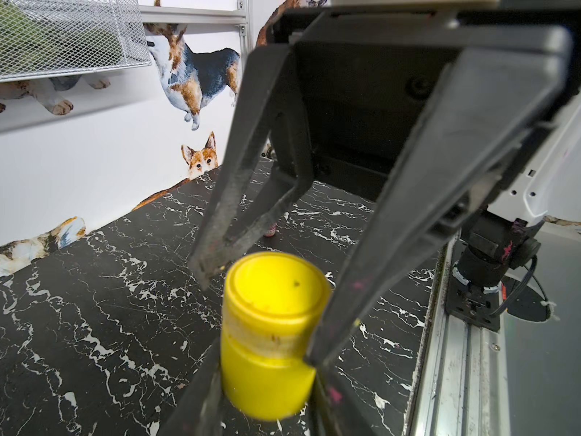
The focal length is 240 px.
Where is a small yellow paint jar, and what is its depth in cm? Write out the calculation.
Position in the image: (276, 288)
Edge pixels: (221, 326), (307, 343)
Size in the image = sqrt((307 - 221)^2 + (343 - 326)^2) = 88 px
Actual size: about 2.3 cm
Depth = focal length * actual size / size in the image = 240 * 2.3 / 88 = 6.3 cm
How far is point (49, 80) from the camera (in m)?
0.499
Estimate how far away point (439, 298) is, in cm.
42.6
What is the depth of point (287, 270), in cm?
7.5
